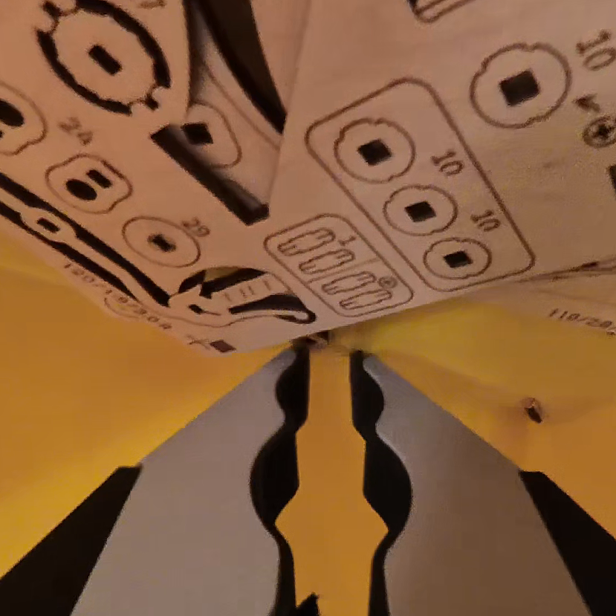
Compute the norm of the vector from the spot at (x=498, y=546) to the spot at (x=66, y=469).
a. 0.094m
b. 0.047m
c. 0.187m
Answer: a.
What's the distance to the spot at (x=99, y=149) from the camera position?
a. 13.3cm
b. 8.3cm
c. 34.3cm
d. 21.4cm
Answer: b.
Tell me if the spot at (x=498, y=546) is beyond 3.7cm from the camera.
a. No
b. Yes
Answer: b.
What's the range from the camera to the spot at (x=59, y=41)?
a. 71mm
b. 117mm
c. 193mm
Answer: a.
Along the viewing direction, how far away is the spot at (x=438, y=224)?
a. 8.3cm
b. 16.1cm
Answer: a.
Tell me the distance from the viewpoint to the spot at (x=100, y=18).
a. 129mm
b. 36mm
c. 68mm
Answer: c.
